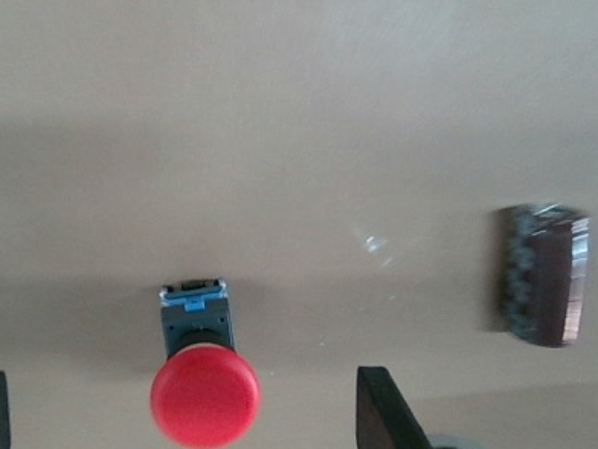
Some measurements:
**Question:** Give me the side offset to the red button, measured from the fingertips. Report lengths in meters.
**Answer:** 0.005m to the right.

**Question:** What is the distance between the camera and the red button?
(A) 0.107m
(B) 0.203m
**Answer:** (B) 0.203m

